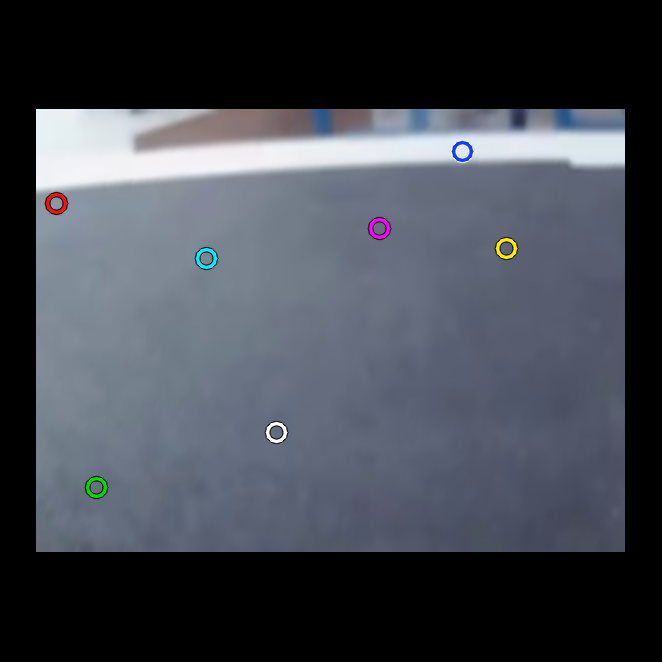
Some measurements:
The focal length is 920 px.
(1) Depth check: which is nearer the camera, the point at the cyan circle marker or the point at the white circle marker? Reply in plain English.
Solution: That would be the point at the white circle marker.
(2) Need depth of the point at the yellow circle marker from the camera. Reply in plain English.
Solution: That's 74.2 centimeters.
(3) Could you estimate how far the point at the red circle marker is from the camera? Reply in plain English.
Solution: That's 96.4 centimeters.
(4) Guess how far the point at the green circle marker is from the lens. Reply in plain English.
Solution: 48.2 centimeters or so.
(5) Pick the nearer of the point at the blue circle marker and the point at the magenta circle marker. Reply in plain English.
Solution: The point at the magenta circle marker, it seems.
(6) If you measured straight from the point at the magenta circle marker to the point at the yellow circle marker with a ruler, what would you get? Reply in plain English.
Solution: Just about 12.1 centimeters.
